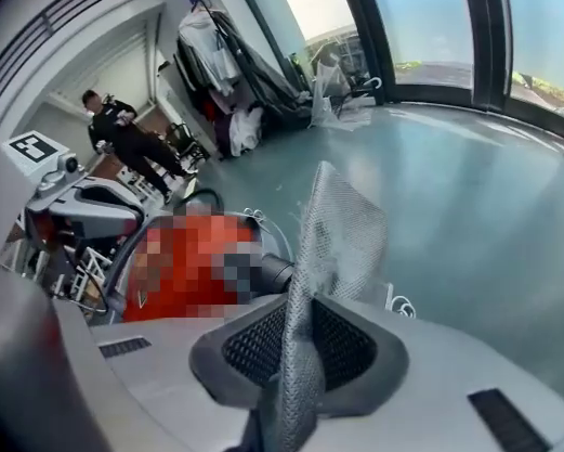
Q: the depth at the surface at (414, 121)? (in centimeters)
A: 68.6 cm
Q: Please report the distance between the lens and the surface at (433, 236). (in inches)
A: 15.1 in
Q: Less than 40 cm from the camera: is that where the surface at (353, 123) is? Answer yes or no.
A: no
